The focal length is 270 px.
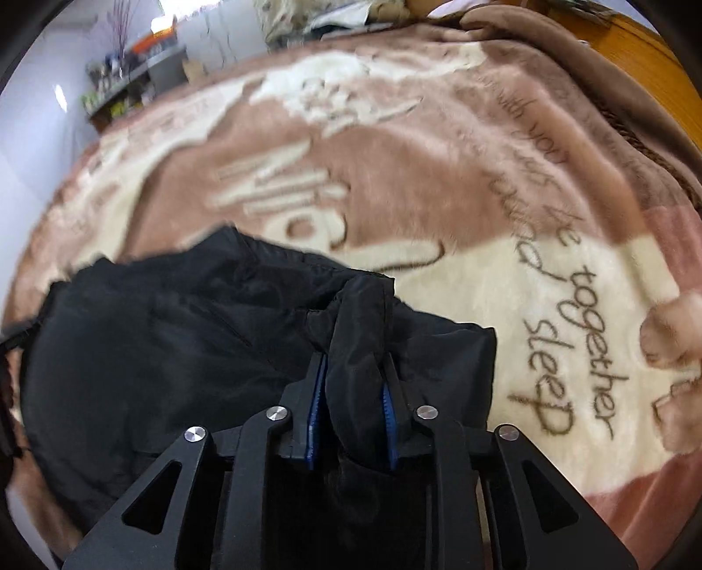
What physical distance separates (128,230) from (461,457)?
497 millimetres

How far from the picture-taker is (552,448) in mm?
127

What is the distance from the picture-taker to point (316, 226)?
9.86 inches

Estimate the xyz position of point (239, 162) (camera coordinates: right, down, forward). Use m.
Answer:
(-0.155, -0.187, 0.328)

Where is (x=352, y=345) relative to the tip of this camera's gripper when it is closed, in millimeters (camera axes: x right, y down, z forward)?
(0, -17, -27)

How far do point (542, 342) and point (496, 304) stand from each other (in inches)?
1.90

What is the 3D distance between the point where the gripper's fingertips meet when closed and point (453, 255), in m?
0.131

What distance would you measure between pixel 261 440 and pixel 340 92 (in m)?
0.512

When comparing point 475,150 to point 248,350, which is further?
point 475,150

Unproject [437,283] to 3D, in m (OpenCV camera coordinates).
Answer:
(0.068, -0.009, 0.199)

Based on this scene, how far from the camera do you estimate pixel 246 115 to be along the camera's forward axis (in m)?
0.405

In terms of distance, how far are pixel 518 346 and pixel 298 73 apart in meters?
0.709

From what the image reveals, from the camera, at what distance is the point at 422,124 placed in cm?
28.8

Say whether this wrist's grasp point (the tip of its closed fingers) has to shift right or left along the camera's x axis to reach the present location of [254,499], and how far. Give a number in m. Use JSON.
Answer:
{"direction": "left", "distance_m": 0.022}

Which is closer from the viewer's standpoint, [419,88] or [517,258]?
[517,258]

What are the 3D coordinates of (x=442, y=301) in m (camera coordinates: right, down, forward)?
(0.068, 0.005, 0.191)

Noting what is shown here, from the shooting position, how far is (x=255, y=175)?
309 mm

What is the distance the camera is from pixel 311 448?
6.5cm

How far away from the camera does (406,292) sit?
0.661ft

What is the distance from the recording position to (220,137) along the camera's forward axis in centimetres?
37.9

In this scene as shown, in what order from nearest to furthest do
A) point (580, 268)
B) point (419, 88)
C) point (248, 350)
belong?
point (248, 350)
point (580, 268)
point (419, 88)

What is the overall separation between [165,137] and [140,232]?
1.201 feet

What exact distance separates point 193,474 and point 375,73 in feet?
2.072

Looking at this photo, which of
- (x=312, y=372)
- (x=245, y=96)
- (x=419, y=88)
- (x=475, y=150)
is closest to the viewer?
(x=312, y=372)

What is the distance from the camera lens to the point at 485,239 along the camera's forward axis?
0.200 meters

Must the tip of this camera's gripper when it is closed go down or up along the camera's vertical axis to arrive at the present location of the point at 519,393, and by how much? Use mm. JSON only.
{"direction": "down", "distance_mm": 32}

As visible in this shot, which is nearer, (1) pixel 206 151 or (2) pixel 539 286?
(2) pixel 539 286
